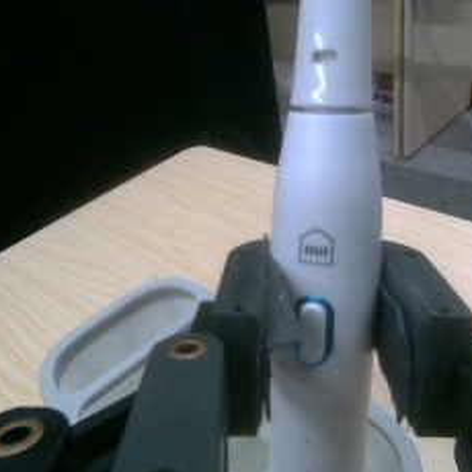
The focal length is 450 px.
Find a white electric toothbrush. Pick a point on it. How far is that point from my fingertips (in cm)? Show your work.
Where the fingertips would meet: pixel (315, 272), depth ~ 11.2 cm
White electric toothbrush: pixel (325, 241), depth ~ 8.5 cm
Ahead = object depth - fingertip depth = 8.5 - 11.2 = -2.7 cm
Right of the fingertips ~ 0.0 cm
Down from the fingertips ~ -0.7 cm
Total distance = sqrt(ahead**2 + right**2 + down**2) = sqrt((-2.7)**2 + 0.0**2 + (-0.7)**2) = 2.8 cm
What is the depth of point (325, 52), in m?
0.081
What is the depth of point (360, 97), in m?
0.083
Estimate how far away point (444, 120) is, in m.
1.878
